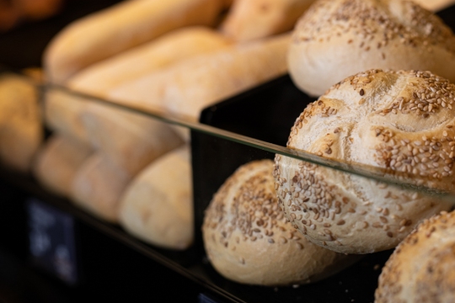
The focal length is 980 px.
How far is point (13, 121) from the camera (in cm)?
88.4
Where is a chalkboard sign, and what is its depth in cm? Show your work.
Location: (52, 240)
Endpoints: (34, 199), (69, 284)
Size in pixels = sqrt((69 - 34)**2 + (284 - 199)**2) = 92 px
Real size ~ 7.4 cm
Depth = focal length * real size / size in pixels = 980 * 7.4 / 92 = 78.8 cm
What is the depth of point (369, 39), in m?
0.624
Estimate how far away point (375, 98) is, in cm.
55.3
